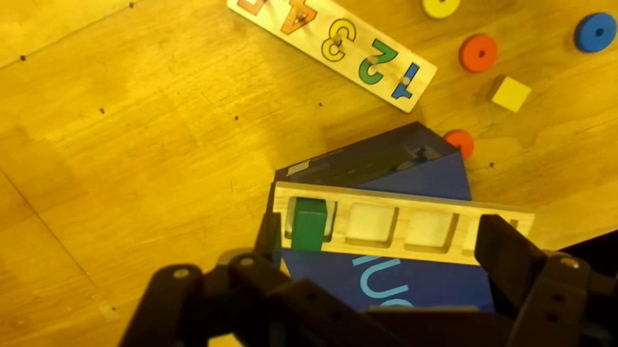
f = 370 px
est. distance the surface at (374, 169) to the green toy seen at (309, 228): 82 mm
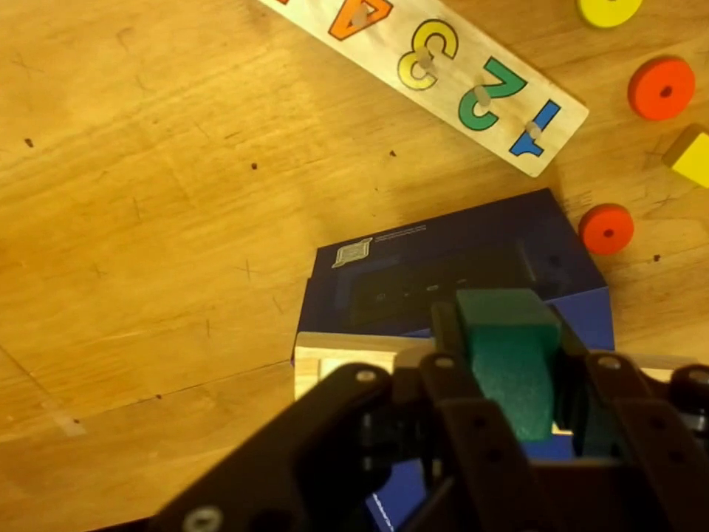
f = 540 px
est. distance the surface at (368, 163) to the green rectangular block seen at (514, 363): 244 mm
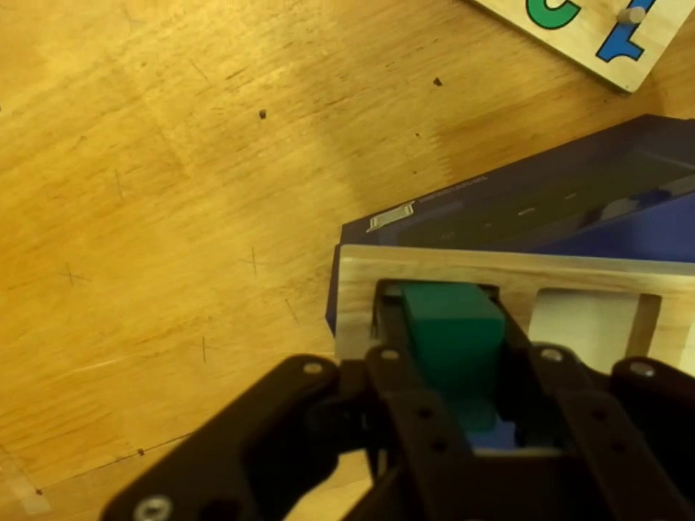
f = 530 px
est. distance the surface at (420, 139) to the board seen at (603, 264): 137 mm
